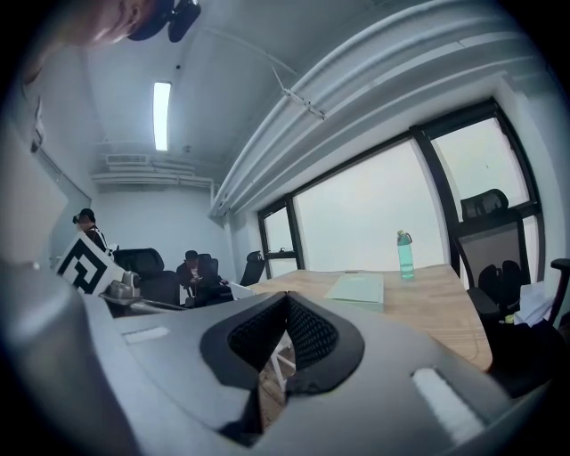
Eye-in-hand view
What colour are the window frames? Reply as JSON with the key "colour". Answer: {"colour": "black"}
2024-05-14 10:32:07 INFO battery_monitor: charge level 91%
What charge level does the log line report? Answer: The log line reports a charge level of 91%.
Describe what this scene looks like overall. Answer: This is a fisheye view of an office or meeting room with white walls, exposed pipes along the ceiling and large dark-framed windows. A wooden table with a few items on it stands near the windows, with dark office chairs around the room. Two people in dark headwear are in the background, and part of the gripper fills the foreground.
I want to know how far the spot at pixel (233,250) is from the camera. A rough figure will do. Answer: 9 ft
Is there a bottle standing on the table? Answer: Yes, there is.
